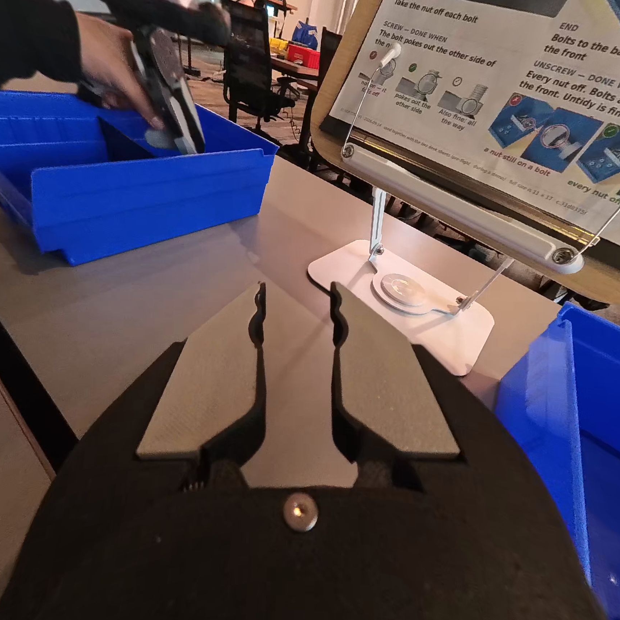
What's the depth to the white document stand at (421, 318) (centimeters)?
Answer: 36.4 cm
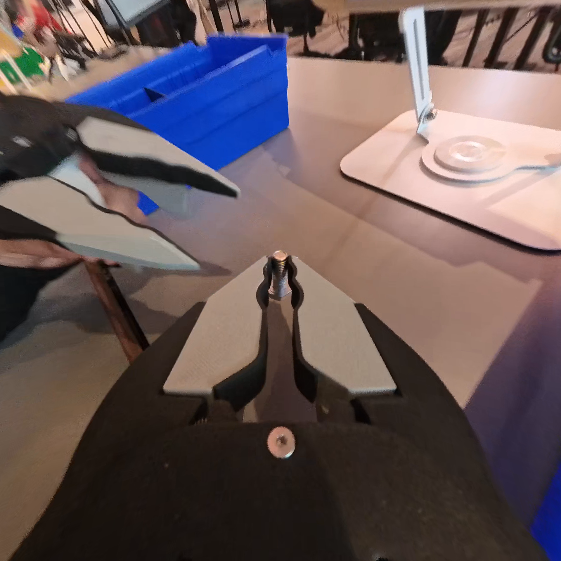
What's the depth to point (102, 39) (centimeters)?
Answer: 437.4 cm
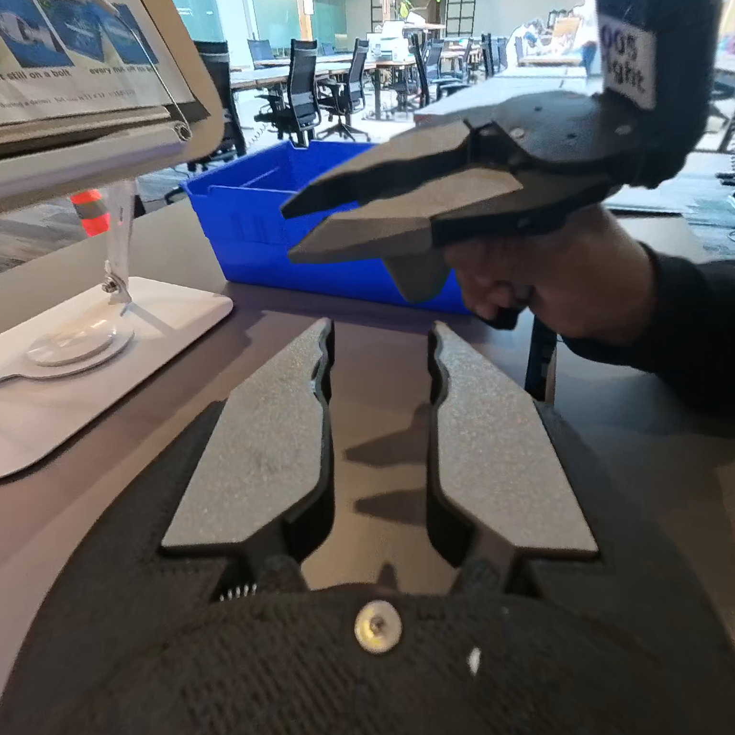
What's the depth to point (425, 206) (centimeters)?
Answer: 15.5 cm
